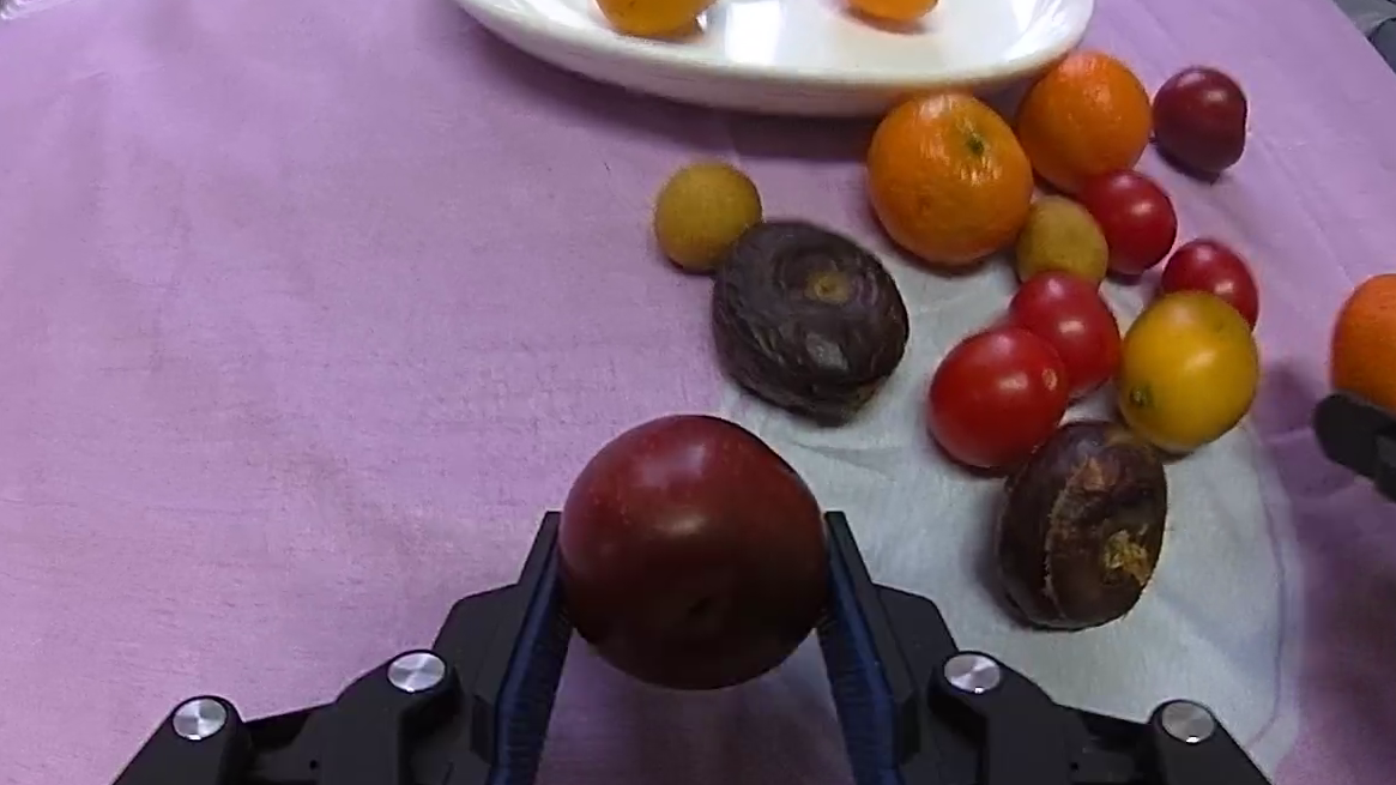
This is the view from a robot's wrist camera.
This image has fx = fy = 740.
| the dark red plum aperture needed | 3.8 centimeters |
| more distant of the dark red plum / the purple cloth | the purple cloth |
